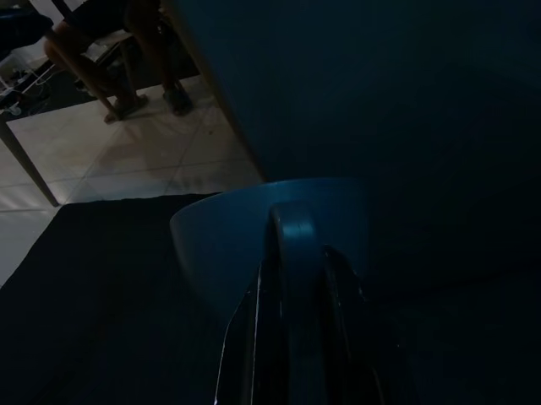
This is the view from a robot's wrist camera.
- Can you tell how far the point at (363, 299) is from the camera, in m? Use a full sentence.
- The point at (363, 299) sits 0.082 m from the camera.
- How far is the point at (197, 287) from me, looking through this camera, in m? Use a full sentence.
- Measured from the camera, the point at (197, 287) is 0.131 m away.
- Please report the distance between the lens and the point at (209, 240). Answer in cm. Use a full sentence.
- The camera sees the point at (209, 240) at a depth of 12.3 cm.
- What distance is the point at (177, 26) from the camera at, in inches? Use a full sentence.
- The point at (177, 26) is at a depth of 13.7 in.
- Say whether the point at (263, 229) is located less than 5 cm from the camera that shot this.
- no
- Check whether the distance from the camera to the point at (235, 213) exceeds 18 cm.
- no
